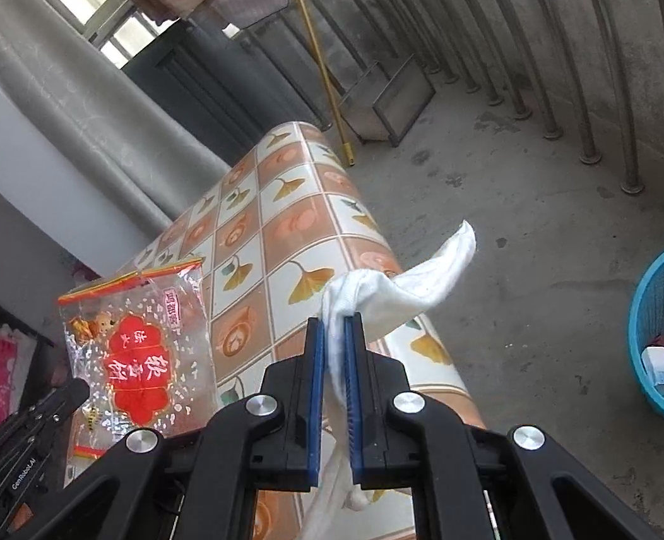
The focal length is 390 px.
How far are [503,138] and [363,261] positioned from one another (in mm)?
852

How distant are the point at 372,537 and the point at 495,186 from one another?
0.910 meters

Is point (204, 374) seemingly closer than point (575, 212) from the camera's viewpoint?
Yes

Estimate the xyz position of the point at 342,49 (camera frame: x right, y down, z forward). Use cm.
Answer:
(4.6, -95.3, 149.8)

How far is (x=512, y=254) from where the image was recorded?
0.795 metres

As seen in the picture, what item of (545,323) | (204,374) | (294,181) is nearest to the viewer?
(204,374)

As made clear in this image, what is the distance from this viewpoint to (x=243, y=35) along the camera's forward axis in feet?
4.470

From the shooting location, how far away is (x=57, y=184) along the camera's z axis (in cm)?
94.2

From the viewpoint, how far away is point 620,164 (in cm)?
70.1

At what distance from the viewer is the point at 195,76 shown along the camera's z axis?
3.044ft

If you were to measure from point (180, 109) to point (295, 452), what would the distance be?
1103 mm

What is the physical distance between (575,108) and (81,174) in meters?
1.307

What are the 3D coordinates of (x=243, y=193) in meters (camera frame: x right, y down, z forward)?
(-0.145, -0.124, 0.618)

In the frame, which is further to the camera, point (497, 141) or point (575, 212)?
point (497, 141)

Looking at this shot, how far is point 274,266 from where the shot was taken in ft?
1.408

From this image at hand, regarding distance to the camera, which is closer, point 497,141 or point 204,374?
point 204,374

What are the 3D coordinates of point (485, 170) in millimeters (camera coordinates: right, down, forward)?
(421, -266, 979)

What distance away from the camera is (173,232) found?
29.25 inches

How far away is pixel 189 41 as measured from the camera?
0.867 m

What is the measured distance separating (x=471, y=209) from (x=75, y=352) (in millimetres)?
914

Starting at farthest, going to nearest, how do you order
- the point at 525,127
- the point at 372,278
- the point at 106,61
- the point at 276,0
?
1. the point at 276,0
2. the point at 525,127
3. the point at 106,61
4. the point at 372,278

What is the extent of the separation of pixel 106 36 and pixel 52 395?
1.570 meters

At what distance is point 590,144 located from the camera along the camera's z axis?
0.733 metres
